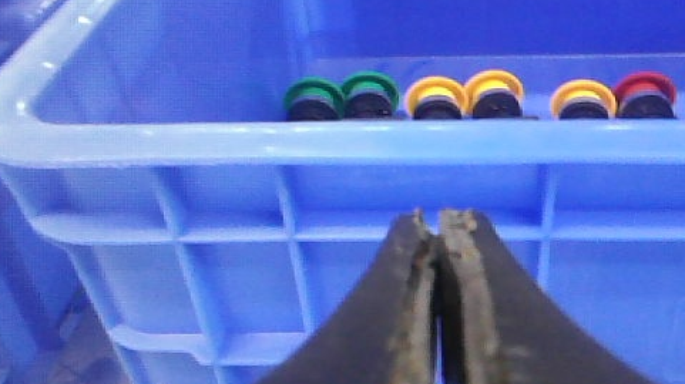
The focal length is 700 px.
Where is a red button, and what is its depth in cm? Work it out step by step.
Location: (645, 91)
Edge pixels: (616, 96), (675, 94)
Apparent size = sqrt((675 - 616)^2 + (96 - 94)^2) = 59 px
Physical size: about 3.4 cm
Distance from the camera = focal length * physical size / apparent size = 700 * 3.4 / 59 = 40.3 cm
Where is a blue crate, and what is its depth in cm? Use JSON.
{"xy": [408, 140], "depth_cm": 16.6}
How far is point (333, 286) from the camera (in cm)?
19.4
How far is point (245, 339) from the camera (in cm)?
20.9
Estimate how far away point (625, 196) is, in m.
0.17
